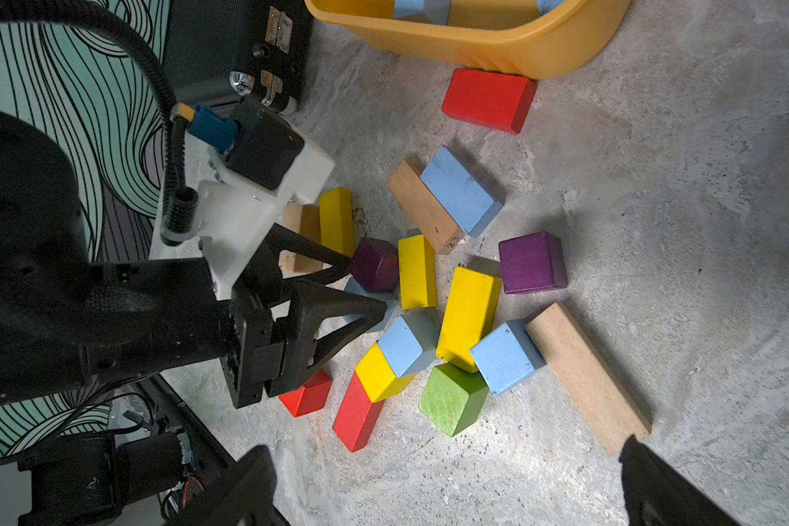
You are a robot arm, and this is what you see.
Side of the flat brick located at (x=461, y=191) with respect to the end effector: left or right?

Right.

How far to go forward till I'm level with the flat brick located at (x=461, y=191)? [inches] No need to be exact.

Approximately 7 inches.

